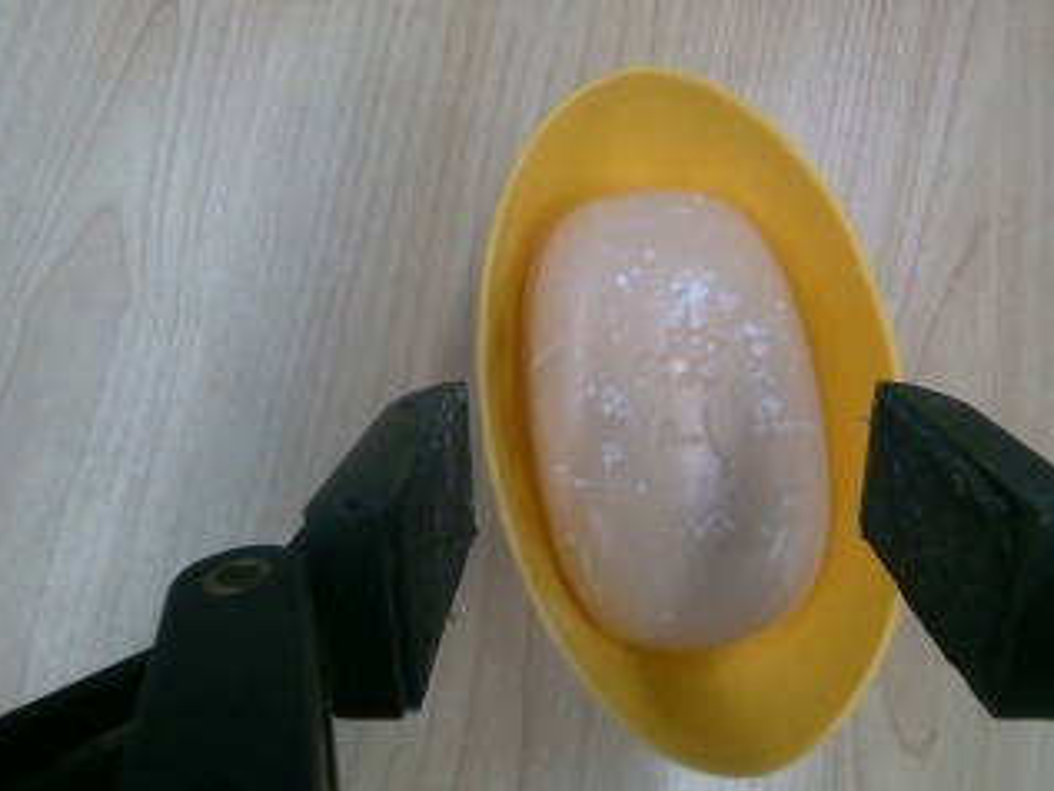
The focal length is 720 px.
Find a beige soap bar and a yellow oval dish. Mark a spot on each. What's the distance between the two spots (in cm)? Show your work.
Beige soap bar: at (669, 373), depth ≈ 12.1 cm
Yellow oval dish: at (729, 706), depth ≈ 12.9 cm
Gap across the image ≈ 6.1 cm
Depth gap = 12.9 - 12.1 = 0.8 cm
Straight-line distance = √(gap across the image² + depth gap²) = √(6.1² + 0.8²) = 6.2 cm
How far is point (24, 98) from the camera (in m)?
0.182
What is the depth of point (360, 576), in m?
0.068
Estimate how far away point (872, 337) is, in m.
0.132
